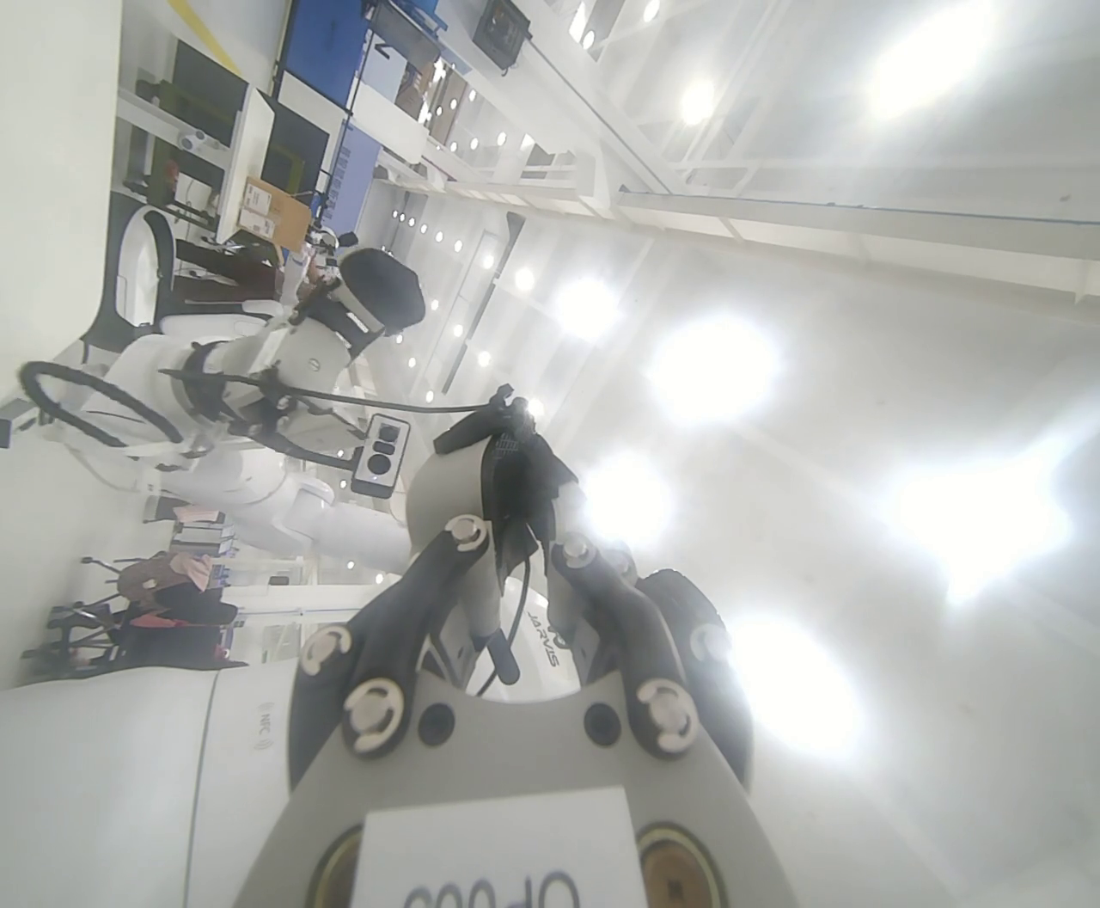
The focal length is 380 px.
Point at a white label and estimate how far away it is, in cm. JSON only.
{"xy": [567, 849], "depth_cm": 5.0}
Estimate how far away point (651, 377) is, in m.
3.754
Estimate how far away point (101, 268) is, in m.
0.493
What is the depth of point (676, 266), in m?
3.756
